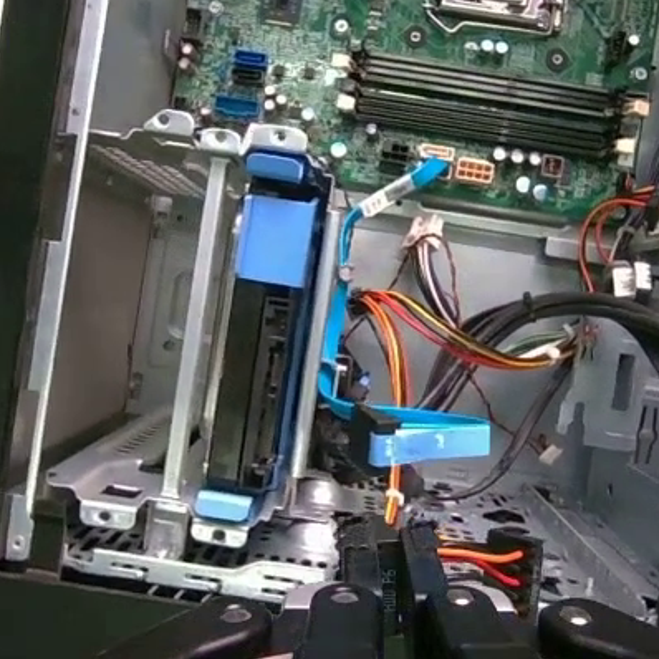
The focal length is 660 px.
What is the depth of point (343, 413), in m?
0.26
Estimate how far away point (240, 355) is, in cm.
21.1
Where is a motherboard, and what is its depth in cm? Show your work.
Position in the image: (474, 30)
Edge pixels: (174, 57), (654, 57)
Size in pixels = 654 - 174 = 480 px
Physical size ≈ 25.7 cm
Distance = focal length * physical size / size in pixels = 660 * 25.7 / 480 = 35.3 cm
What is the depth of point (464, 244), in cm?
35.9
